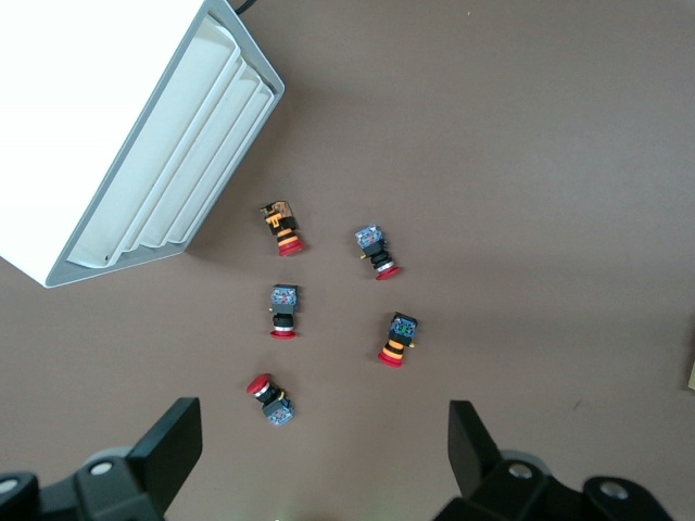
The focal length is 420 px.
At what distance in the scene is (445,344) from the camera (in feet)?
2.118

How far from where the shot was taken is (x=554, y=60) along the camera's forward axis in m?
0.583

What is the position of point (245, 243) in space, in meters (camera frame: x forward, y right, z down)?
(0.633, -0.158, -0.032)

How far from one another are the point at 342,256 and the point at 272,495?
416 mm

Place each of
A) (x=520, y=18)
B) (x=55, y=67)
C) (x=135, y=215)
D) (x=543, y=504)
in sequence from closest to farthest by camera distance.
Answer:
(x=543, y=504), (x=55, y=67), (x=135, y=215), (x=520, y=18)

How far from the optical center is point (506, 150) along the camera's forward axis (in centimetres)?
60.2

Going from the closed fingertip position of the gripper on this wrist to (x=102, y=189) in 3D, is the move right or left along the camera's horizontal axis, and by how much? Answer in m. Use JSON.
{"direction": "left", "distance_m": 0.195}

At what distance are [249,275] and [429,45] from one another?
42.1cm

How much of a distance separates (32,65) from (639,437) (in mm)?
890

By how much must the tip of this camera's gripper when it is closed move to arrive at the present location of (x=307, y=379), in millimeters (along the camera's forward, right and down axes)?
(497, -57, 117)

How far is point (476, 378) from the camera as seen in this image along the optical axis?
652mm

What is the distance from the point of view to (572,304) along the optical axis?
63.1cm

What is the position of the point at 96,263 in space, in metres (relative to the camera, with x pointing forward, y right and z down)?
(0.406, -0.247, -0.002)

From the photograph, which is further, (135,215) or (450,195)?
(450,195)

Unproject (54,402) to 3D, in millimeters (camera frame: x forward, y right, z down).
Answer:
(681, -483, 224)

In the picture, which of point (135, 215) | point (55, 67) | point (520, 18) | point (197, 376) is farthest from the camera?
point (197, 376)

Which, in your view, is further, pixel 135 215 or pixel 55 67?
pixel 135 215

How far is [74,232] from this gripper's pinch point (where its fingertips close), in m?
0.303

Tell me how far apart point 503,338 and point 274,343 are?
35.2cm

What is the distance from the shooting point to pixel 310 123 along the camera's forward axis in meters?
0.606

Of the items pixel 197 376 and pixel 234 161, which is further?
pixel 197 376

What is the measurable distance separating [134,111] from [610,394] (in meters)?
0.733

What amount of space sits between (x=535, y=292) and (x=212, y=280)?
49.0cm

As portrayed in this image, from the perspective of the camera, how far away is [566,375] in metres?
0.647

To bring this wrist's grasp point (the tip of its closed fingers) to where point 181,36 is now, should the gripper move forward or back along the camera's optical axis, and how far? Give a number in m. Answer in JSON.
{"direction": "forward", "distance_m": 0.156}

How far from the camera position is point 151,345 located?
0.662m

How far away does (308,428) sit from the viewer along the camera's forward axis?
67.3cm
